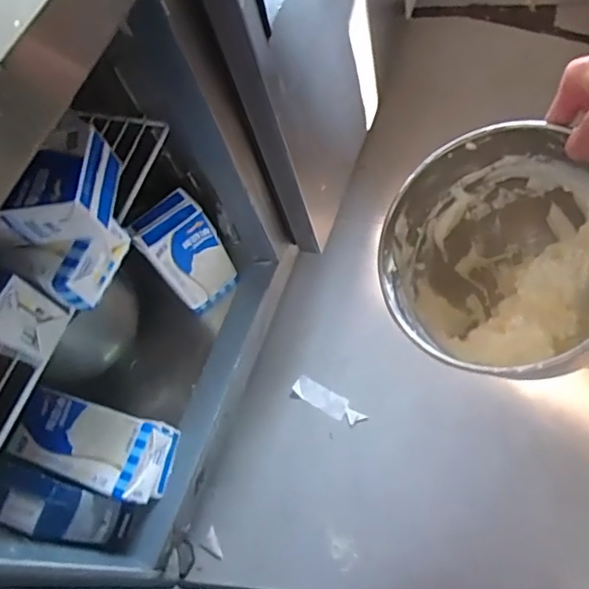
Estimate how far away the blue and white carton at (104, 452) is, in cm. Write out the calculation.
Endpoints: (19, 423), (171, 472)
Real size ≈ 21.5 cm
Size in pixels = sqrt((171 - 19)^2 + (472 - 423)^2) = 160 px
Focal length ≈ 550 px
Distance = focal length * real size / size in pixels = 550 * 21.5 / 160 = 73.9 cm
